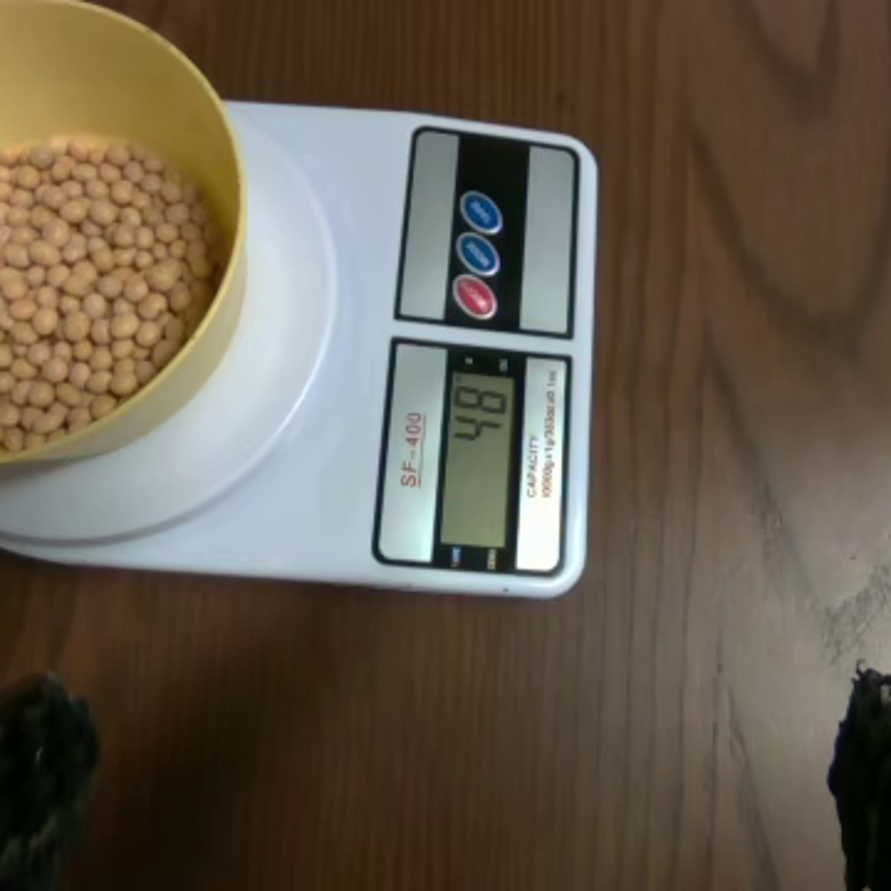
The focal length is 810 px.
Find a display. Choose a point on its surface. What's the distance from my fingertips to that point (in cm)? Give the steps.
Where the fingertips would meet: pixel (462, 730), depth ≈ 9.5 cm
Display: pixel (478, 394), depth ≈ 24.4 cm
Forward = object depth - fingertip depth = 24.4 - 9.5 = 14.9 cm
Right of the fingertips ≈ 0.4 cm
Down from the fingertips ≈ -4.9 cm
Total distance = √(forward² + right² + down²) = √(14.9² + 0.4² + (-4.9)²) = 15.7 cm
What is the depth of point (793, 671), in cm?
24.3
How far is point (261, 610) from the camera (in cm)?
24.7
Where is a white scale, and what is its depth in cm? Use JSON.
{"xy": [370, 459], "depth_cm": 23.5}
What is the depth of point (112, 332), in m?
0.214
